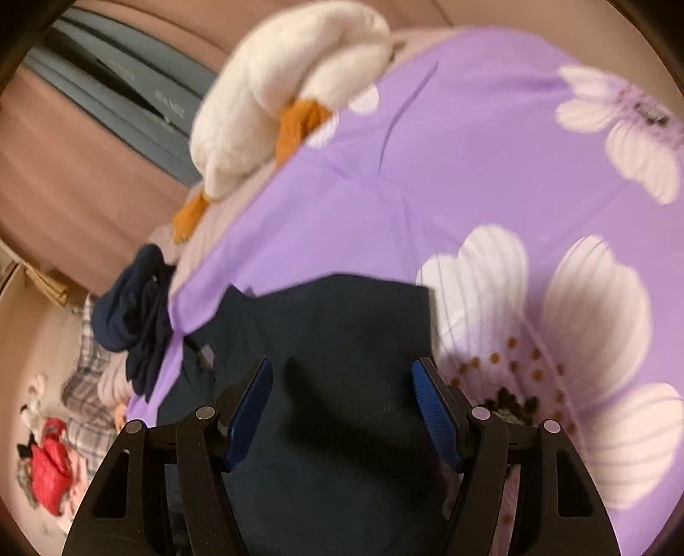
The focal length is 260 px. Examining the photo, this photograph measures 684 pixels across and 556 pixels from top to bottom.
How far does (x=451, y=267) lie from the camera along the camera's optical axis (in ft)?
0.579

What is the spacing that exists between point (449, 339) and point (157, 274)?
60.3cm

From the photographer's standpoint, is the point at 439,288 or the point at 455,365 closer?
the point at 455,365

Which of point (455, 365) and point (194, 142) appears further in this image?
point (194, 142)

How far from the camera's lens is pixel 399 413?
0.490 ft

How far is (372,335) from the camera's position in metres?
0.185

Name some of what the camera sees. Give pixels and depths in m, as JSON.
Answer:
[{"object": "garment", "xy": [342, 312], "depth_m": 0.209}]

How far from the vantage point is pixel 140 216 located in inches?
36.96

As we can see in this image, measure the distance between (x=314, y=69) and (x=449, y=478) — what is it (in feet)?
1.551

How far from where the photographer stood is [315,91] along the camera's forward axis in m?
0.299

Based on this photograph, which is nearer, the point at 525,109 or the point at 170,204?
the point at 525,109

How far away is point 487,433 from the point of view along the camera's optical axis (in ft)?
0.212

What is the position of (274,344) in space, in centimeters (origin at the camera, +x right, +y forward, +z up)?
(-6.4, 24.1, -4.8)

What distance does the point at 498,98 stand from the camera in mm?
187

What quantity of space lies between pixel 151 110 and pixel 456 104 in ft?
3.561

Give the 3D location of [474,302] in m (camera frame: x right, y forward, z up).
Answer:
(0.085, 0.155, -0.006)

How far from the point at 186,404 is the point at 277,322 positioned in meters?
0.234

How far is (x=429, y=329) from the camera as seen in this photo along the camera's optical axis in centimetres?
16.6
